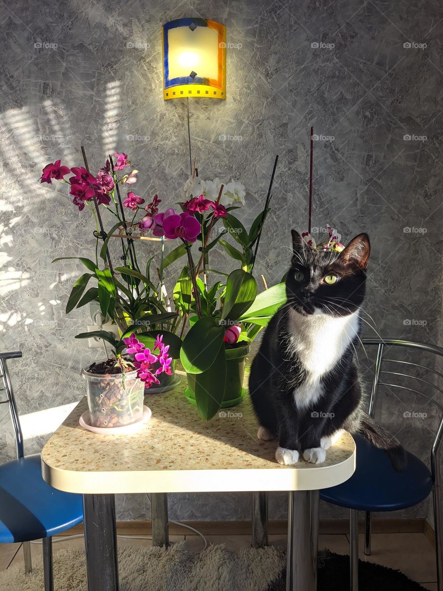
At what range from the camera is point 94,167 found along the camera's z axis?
5.98 ft

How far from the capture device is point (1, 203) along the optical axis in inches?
72.4

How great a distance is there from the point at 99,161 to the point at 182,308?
90cm

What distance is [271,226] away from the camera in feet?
6.07

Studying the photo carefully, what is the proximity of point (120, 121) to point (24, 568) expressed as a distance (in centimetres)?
177

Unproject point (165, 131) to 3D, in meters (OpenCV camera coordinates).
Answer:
(-0.22, -0.66, 1.81)

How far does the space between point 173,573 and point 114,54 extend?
2.00 m

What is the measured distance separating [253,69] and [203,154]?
0.38 meters

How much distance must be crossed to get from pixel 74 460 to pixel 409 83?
178 centimetres

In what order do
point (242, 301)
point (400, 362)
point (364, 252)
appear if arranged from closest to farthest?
point (364, 252) → point (242, 301) → point (400, 362)

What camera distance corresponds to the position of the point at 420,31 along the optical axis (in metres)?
1.73

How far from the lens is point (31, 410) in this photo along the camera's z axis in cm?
194

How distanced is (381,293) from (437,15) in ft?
3.56

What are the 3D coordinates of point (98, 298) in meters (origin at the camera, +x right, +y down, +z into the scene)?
(-0.34, 0.01, 1.24)

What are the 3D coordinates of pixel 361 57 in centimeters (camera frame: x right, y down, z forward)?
(55, -93, 176)

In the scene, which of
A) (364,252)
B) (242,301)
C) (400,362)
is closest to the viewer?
(364,252)

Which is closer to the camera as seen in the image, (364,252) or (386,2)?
(364,252)

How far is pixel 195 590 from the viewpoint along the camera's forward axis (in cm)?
161

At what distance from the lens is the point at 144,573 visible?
168cm

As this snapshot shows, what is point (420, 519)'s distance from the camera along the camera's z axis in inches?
76.7

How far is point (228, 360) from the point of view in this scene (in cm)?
110

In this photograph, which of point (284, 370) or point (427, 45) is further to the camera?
point (427, 45)

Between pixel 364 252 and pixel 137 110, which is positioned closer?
pixel 364 252
